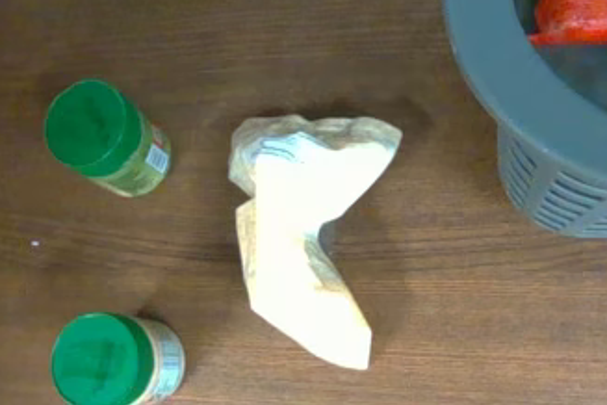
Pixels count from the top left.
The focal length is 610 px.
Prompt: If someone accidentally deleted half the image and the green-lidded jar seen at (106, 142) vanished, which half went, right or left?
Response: left

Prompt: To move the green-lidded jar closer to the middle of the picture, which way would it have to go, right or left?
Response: right

